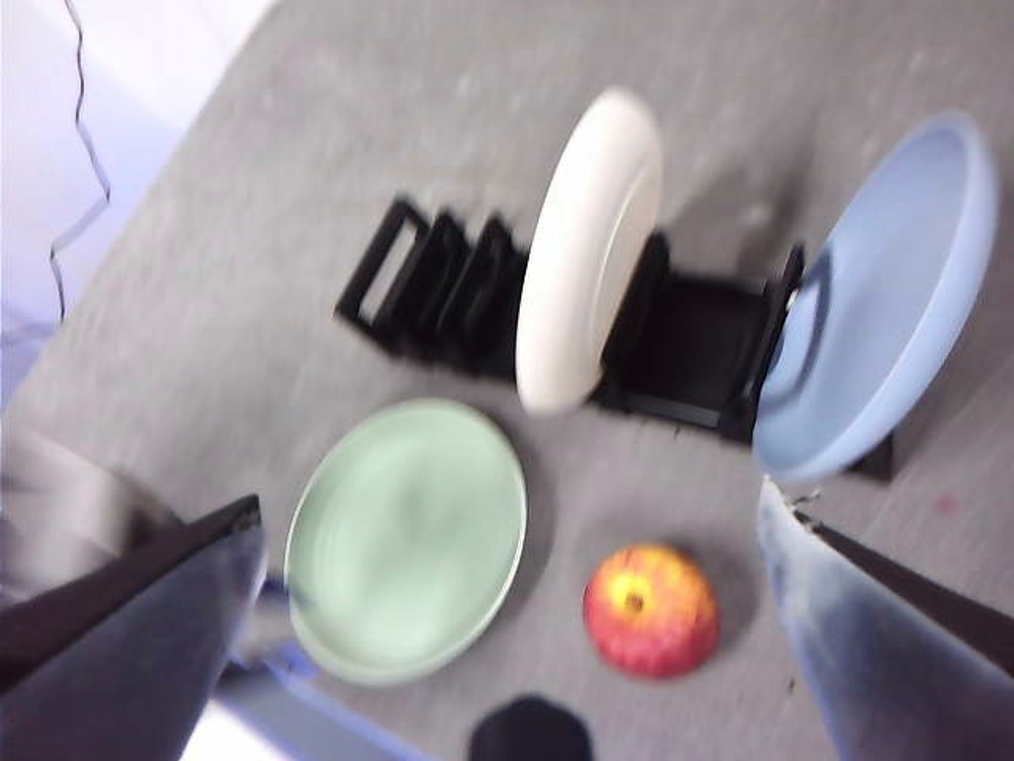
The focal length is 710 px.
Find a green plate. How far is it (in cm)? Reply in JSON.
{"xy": [406, 535], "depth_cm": 53.7}
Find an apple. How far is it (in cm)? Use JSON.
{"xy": [650, 598], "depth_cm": 38.5}
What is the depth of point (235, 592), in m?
0.12
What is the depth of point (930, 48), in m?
0.53
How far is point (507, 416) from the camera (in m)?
0.55
